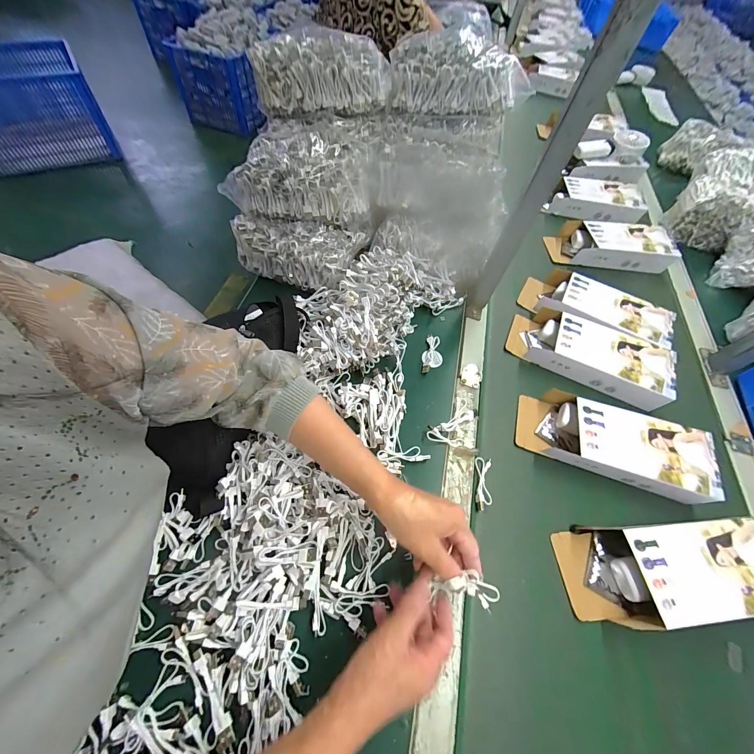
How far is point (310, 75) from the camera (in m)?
0.501
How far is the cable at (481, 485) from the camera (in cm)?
45.0
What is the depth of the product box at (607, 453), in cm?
46.8
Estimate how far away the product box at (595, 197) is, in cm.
79.7
